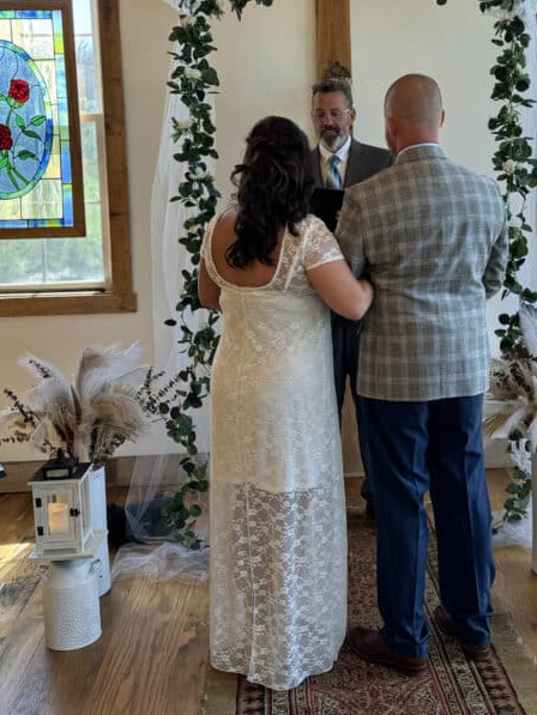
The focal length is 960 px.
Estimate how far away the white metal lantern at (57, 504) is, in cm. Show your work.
Edges: (58, 459), (63, 561)
Real span ~ 31.7 cm
Apparent span = sqrt((63 - 58)**2 + (561 - 459)**2) = 102 px
Distance = focal length * real span / apparent span = 960 * 31.7 / 102 = 298.4 cm
